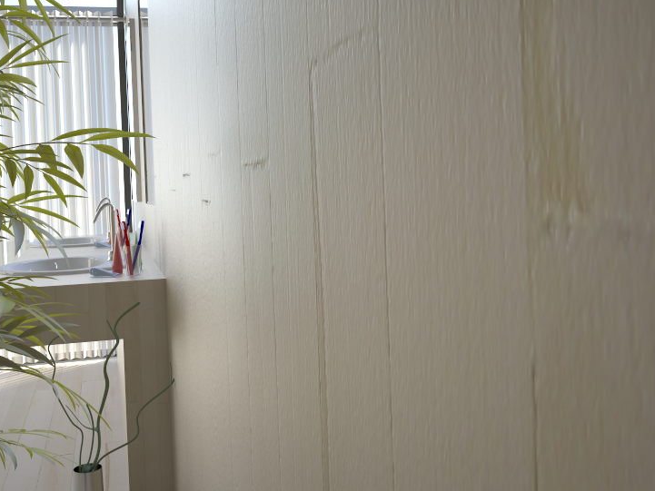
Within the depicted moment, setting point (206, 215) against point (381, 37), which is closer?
point (381, 37)

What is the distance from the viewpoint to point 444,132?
423 millimetres

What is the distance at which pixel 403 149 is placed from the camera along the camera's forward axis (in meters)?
0.48

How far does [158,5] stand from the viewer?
226 centimetres

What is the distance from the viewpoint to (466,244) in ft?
1.34

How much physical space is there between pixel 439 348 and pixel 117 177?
15.0ft

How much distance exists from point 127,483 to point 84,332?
67cm

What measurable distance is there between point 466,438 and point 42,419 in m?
3.64

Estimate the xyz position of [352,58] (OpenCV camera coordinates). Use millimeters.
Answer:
(18, -134, 568)

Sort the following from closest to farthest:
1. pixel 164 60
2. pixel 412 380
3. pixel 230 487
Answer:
1. pixel 412 380
2. pixel 230 487
3. pixel 164 60

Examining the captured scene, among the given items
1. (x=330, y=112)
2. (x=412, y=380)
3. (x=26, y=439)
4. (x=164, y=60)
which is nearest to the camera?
(x=412, y=380)

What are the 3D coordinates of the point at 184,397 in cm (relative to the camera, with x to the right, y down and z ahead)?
(-35, 38, 202)

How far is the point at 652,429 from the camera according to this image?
10.9 inches

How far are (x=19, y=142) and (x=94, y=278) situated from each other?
2469 millimetres

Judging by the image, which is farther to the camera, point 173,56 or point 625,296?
point 173,56

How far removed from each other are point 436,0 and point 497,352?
186 mm

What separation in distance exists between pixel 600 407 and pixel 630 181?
3.4 inches

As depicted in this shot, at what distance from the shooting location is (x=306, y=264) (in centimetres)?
73

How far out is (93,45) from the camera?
475 centimetres

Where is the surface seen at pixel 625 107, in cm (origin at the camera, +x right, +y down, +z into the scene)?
(10, -5, 28)

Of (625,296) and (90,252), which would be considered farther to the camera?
(90,252)

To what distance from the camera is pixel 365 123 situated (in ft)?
1.80

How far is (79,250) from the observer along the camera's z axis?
11.8 feet
